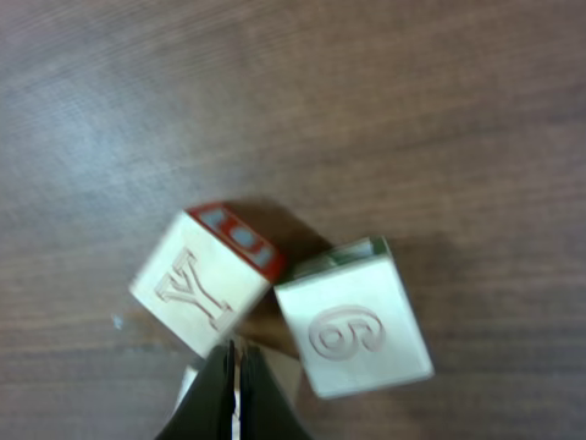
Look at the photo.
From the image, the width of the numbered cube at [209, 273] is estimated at 30 mm.
